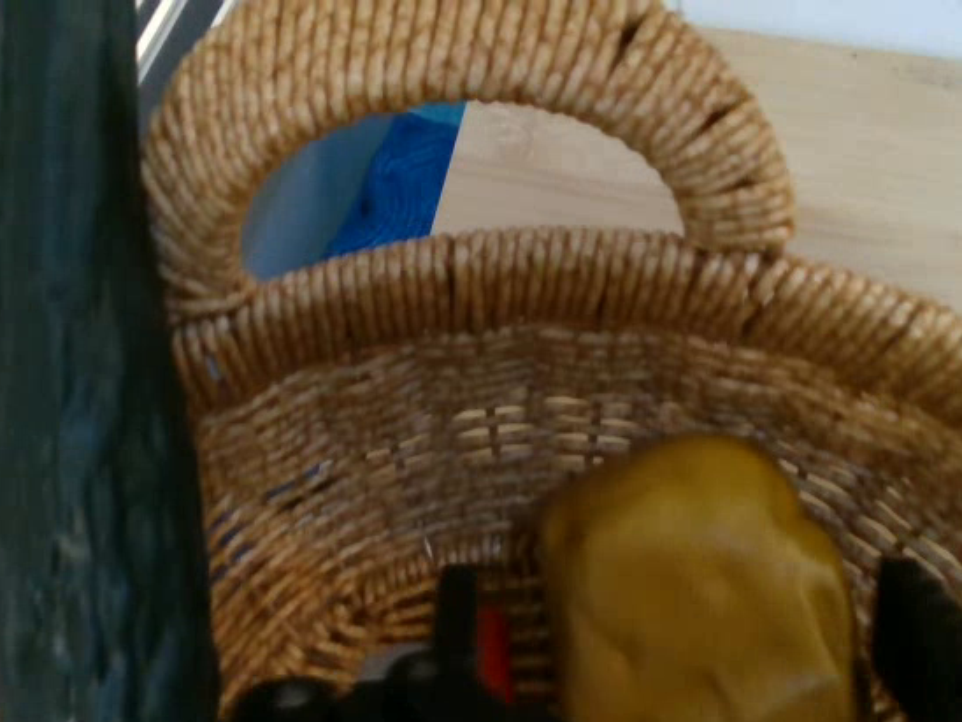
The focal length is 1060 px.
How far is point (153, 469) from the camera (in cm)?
16.0
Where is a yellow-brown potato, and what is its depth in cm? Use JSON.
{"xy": [696, 605], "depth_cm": 17.7}
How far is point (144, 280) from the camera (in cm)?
16.0
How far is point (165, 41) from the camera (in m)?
0.35
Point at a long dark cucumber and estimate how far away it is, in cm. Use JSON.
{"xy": [81, 492], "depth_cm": 15.4}
